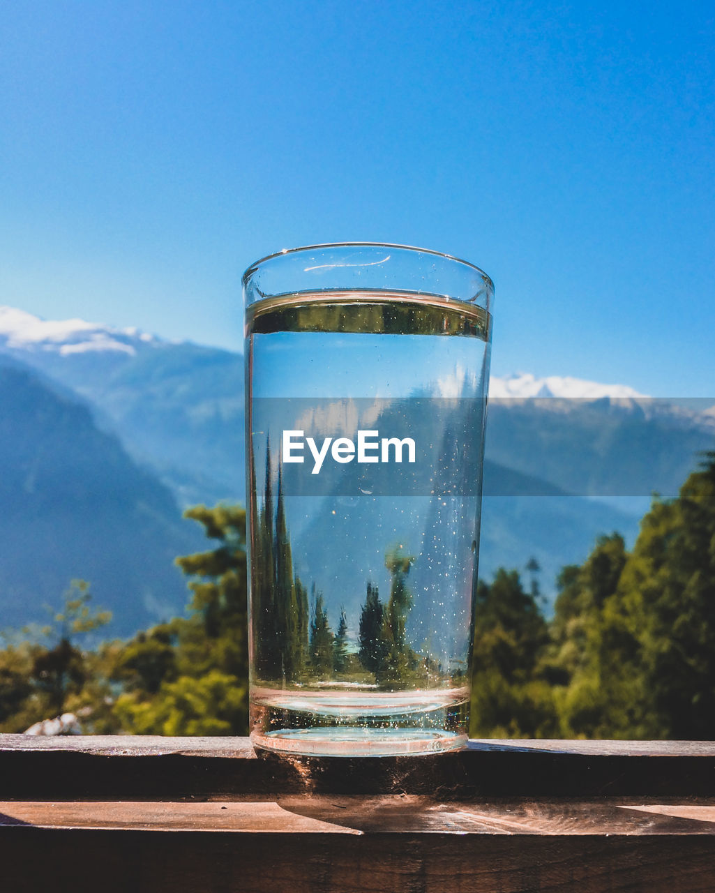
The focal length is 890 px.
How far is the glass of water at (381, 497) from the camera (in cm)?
20.5
